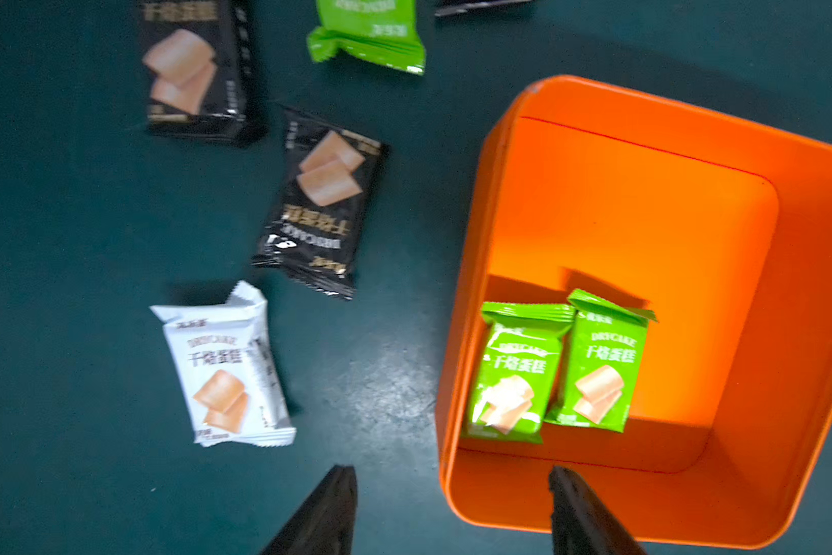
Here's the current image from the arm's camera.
Operator: From the camera's view, which side of the green packet at <596, 392> faces away from the white packet at <216, 336>, left or right, so a sideways reach there won't hit the white packet at <216, 336>?
Robot: Right.
Operator: Suppose the white packet at <216, 336> gets towed away from the green packet at <596, 392>. Which side of the white packet at <216, 336> is at the back, left or right?
Robot: Right.
